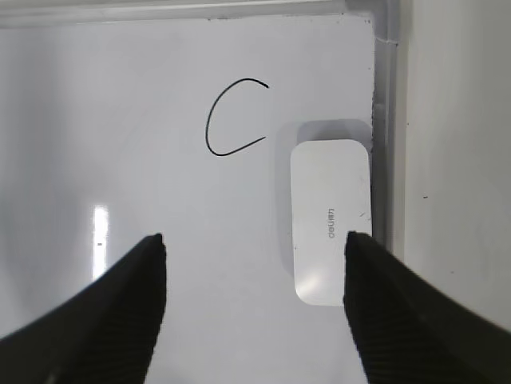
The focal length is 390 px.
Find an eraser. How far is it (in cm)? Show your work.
Position in the image: (329, 222)
Edges: (329, 140), (333, 305)
Size in pixels = √((333 - 329)² + (305 - 140)²) = 165 px
Real size ≈ 13.9 cm
Depth = focal length · real size / size in pixels = 390 · 13.9 / 165 = 32.9 cm
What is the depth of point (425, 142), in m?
0.323
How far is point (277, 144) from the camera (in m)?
0.338
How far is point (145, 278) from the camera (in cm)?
10.0
